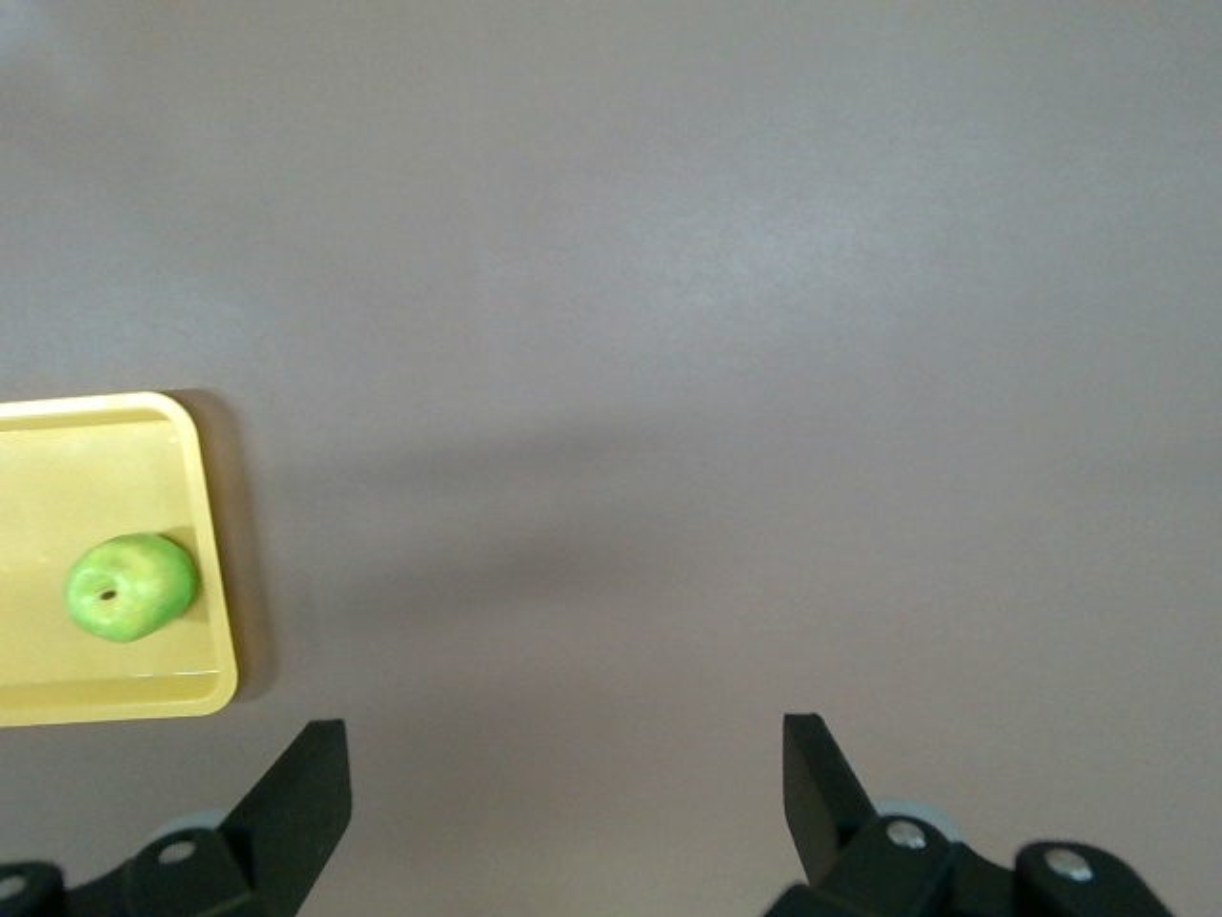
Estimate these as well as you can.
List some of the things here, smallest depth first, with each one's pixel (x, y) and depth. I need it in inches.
1. green apple: [125, 587], 21.3 in
2. yellow tray: [77, 472], 23.4 in

